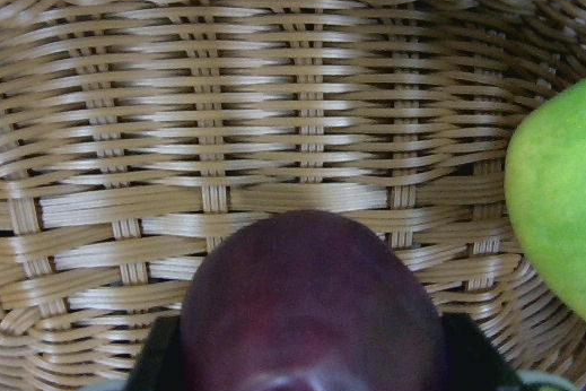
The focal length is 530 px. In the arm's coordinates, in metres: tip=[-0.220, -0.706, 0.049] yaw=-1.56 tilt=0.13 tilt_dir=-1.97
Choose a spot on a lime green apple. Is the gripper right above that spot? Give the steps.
Lime green apple: pixel (568, 151)
Going straight down, the gripper lands at: (293, 291)
Gap right in the image: about 0.066 m
Gap up in the image: about 0.057 m
Image right, in the arm's axes = (cos(yaw), sin(yaw)) = (cos(-1.56), sin(-1.56)) = (0.011, -1.000)
Image up, in the arm's axes = (-sin(yaw), cos(yaw)) = (1.000, 0.011)
Move = gap right * image right + gap up * image up = 0.066 * (0.011, -1.000) + 0.057 * (1.000, 0.011) = (0.058, -0.065) m
Goal = tip + move = (-0.220, -0.706) + (0.058, -0.065) = (-0.162, -0.771) m
Length of the move = sqrt(0.058^2 + (-0.065)^2) = 0.087 m
Lined up (within 0.02 m)? 0.087 >= 0.02, so no
